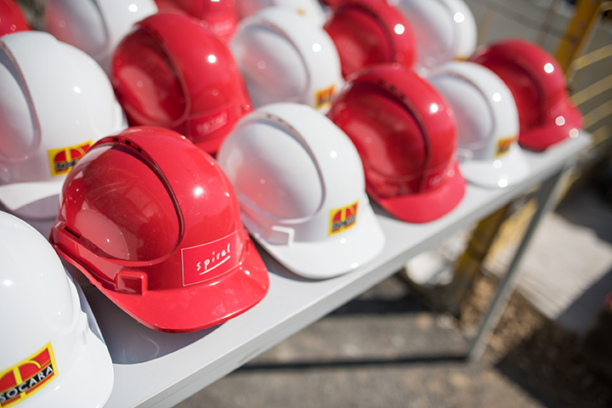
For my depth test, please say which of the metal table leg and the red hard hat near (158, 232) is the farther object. the metal table leg
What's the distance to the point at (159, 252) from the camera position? 64.6 cm
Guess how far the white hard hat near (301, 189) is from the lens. 74.7 cm
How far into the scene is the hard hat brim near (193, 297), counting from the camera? 66.6 cm
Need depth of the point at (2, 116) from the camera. 70.9 cm
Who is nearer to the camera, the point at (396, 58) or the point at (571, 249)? the point at (396, 58)
